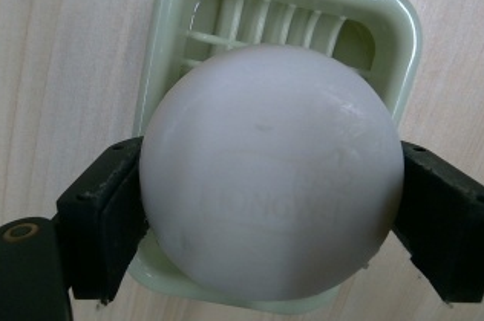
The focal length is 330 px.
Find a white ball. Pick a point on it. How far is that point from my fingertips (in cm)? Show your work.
Where the fingertips would meet: pixel (264, 156), depth ≈ 11.2 cm
White ball: pixel (271, 164), depth ≈ 7.1 cm
Forward = object depth - fingertip depth = 7.1 - 11.2 = -4.1 cm
Right of the fingertips ≈ -0.2 cm
Down from the fingertips ≈ -0.1 cm
Straight-line distance = √(forward² + right² + down²) = √((-4.1)² + (-0.2)² + (-0.1)²) = 4.1 cm
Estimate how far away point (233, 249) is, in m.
0.076
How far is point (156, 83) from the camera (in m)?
0.106
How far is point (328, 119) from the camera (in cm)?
7.0
